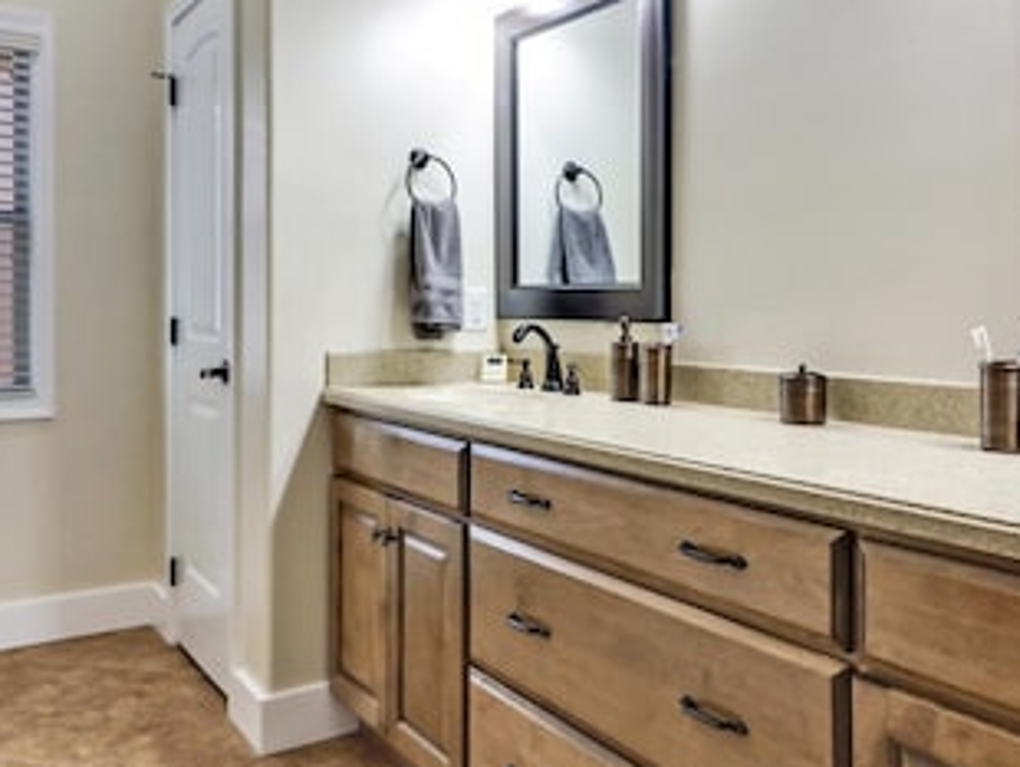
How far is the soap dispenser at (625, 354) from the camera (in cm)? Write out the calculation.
Edge pixels: (624, 316), (624, 402)
True size ≈ 20.6 cm
Size in the image = 402 − 316 = 86 px
Focal length ≈ 960 px
Depth = focal length × true size ÷ size in the image = 960 × 20.6 ÷ 86 = 230.0 cm
